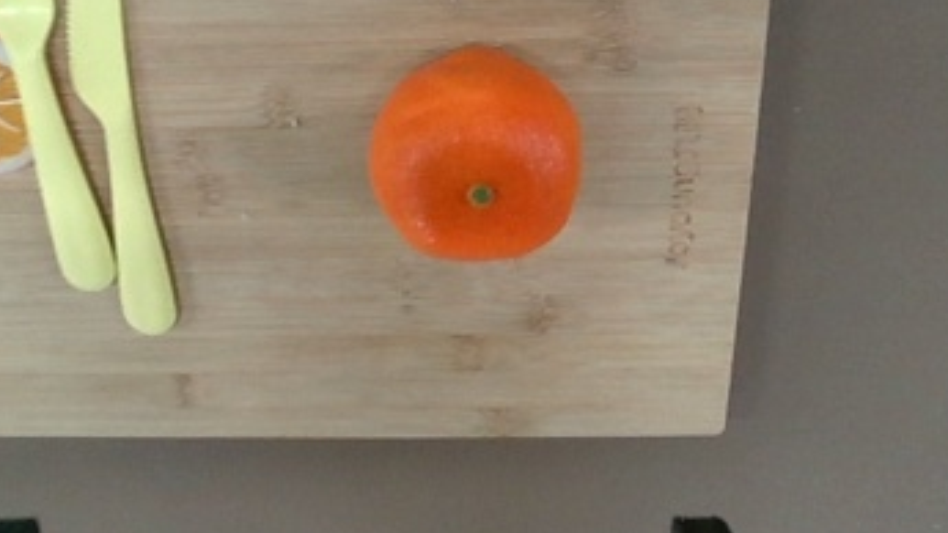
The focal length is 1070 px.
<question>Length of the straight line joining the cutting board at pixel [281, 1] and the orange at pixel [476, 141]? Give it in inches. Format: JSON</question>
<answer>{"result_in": 3.7}</answer>
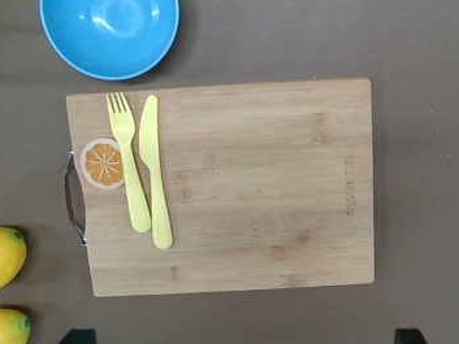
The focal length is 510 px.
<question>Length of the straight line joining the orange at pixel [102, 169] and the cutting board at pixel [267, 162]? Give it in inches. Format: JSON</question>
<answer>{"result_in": 7.1}</answer>
